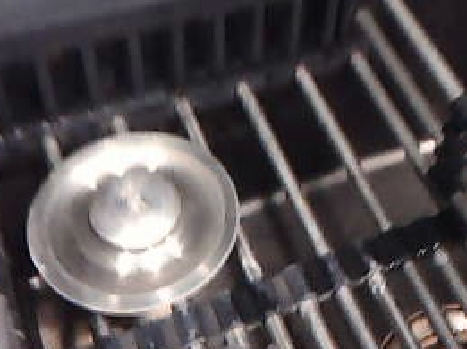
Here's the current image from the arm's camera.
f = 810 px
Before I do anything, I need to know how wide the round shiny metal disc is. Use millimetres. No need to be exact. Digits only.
85

